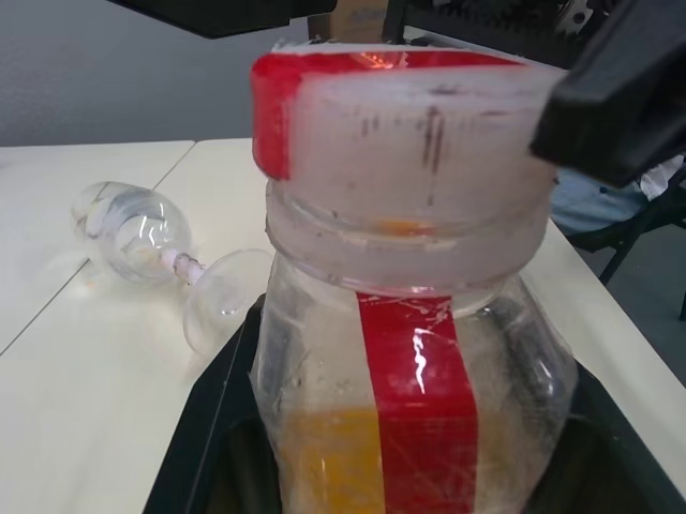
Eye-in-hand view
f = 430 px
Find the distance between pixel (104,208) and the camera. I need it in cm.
Approximately 29.1 cm.
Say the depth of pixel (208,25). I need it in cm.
Approximately 8.4 cm.
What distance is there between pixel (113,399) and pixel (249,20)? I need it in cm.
Approximately 22.5 cm.
